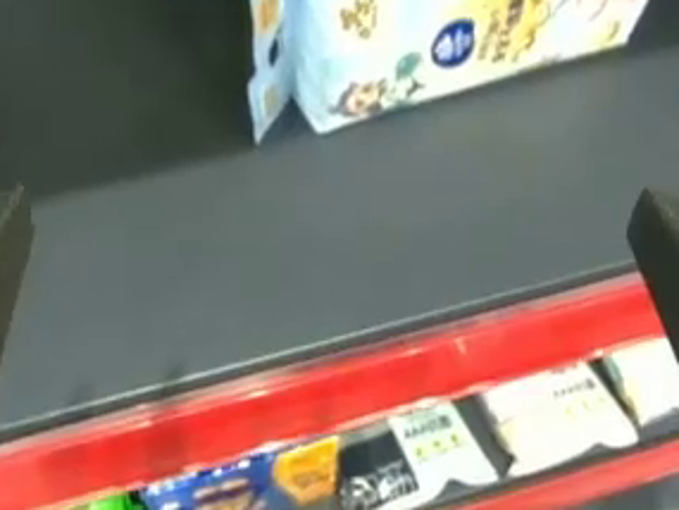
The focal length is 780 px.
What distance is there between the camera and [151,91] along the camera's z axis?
17.71 inches

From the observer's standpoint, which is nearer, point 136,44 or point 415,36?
point 415,36

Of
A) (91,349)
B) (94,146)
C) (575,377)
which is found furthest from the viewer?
(575,377)

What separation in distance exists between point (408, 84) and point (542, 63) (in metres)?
0.090

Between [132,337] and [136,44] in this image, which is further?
[136,44]

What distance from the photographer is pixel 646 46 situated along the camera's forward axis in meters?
0.488

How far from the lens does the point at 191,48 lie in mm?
470

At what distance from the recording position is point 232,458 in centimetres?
37.4

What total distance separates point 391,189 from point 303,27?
0.096 m

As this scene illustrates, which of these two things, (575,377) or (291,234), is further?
(575,377)

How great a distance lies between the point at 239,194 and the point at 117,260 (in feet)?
0.239

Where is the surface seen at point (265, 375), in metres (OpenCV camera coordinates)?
(-0.034, 0.055, 0.355)

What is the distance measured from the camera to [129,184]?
411mm

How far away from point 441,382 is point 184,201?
0.161 meters

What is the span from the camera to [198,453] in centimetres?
36.4

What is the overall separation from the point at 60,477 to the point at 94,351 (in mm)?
58

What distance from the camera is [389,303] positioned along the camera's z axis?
37.6 cm

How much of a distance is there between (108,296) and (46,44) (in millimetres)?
192

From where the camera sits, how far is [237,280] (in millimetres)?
380

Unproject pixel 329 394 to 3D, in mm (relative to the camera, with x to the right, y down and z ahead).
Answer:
(-5, 66, 369)

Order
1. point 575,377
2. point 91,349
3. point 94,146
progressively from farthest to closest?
point 575,377 → point 94,146 → point 91,349

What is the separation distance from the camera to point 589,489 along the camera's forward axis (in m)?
0.785

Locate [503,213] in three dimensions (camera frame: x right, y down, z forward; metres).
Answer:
(0.084, -0.021, 0.410)
